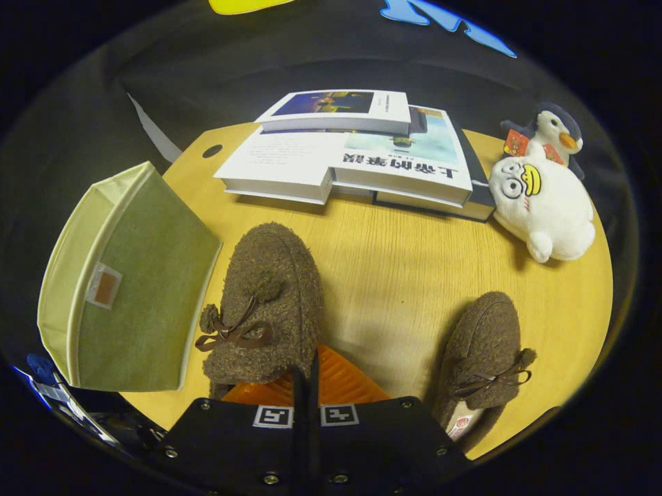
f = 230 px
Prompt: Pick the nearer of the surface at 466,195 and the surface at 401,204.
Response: surface at 466,195

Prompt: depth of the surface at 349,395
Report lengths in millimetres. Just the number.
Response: 76

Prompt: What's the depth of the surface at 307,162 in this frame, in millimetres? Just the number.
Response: 262

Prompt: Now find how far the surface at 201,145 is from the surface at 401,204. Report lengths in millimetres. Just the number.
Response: 599

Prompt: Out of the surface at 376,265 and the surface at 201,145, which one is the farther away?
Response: surface at 201,145

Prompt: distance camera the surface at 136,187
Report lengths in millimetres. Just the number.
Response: 143

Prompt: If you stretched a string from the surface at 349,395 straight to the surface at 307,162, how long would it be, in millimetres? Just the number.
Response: 271

